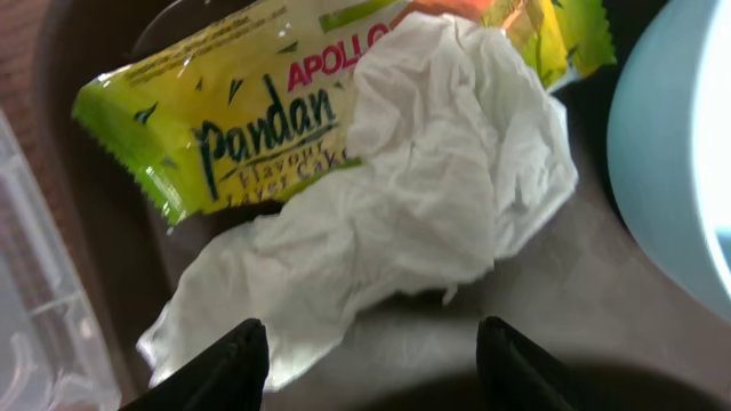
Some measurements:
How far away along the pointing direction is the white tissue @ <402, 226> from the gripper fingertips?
Close to 7 millimetres.

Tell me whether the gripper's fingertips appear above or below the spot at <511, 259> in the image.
The gripper's fingertips appear below the spot at <511, 259> in the image.

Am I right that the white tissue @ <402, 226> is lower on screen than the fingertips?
No.

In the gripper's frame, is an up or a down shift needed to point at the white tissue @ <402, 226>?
Move up.

